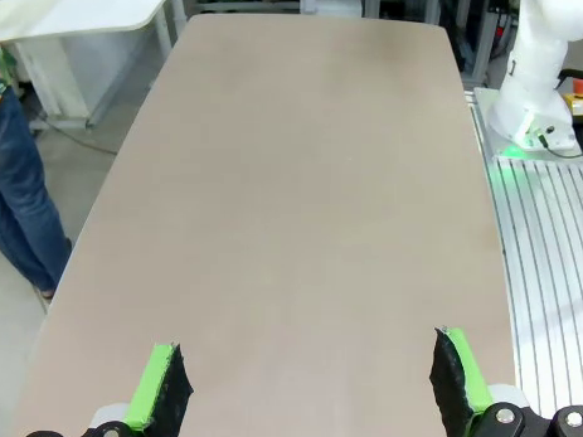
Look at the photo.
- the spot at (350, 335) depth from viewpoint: 0.527 m.
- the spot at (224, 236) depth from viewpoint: 0.618 m.
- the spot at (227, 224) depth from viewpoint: 0.630 m.
